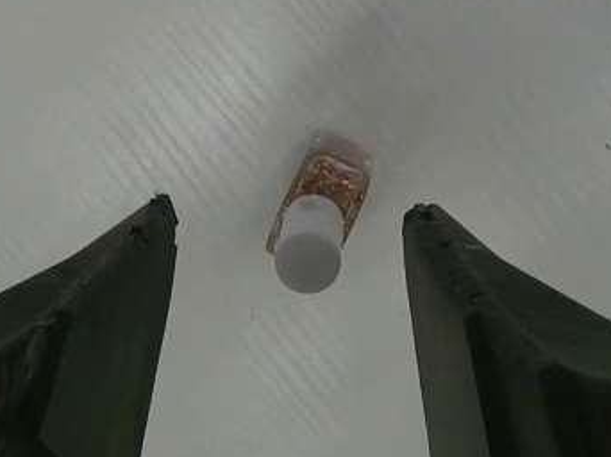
(1) the plain white cap located at (309, 245) how wide
Solution: 1.5cm
